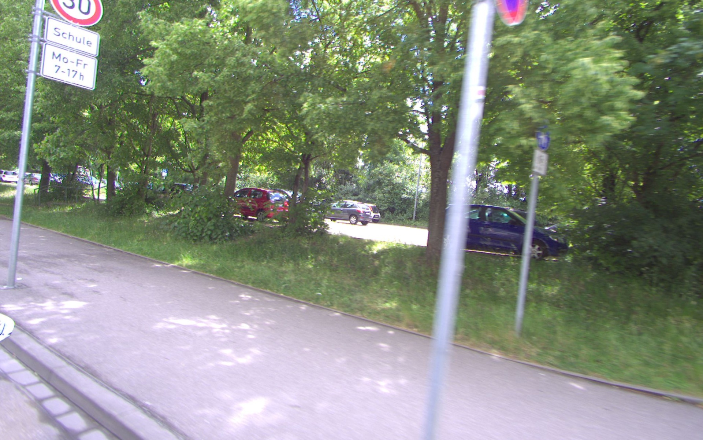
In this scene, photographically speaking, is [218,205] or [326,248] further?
[218,205]

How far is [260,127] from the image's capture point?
7379 mm

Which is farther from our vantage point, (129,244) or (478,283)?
(129,244)

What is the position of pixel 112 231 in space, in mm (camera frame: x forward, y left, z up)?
(12062, 8016, -40)

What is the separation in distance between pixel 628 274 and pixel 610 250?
2.02ft

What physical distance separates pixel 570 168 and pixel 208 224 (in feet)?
34.0

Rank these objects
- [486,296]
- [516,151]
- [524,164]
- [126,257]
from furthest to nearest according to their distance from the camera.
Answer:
[126,257], [486,296], [524,164], [516,151]

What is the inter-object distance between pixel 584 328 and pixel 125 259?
904cm

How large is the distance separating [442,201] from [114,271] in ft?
23.1

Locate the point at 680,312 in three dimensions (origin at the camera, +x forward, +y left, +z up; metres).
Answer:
(6.33, -5.73, -1.39)

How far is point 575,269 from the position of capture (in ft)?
27.6

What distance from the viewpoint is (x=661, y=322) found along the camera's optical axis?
5087 millimetres

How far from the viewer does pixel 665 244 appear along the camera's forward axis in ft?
21.8

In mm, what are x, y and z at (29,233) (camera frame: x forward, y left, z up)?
(10022, 8972, -102)

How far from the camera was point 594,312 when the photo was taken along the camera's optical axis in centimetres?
647

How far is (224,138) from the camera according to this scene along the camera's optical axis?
890 cm

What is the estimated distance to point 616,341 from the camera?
4.94 meters

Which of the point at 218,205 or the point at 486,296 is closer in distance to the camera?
the point at 486,296

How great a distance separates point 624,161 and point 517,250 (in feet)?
12.9

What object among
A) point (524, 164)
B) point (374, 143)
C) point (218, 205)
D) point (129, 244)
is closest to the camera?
point (524, 164)

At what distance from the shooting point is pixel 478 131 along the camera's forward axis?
188cm

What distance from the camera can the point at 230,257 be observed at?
920 centimetres

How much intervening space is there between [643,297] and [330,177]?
33.5m
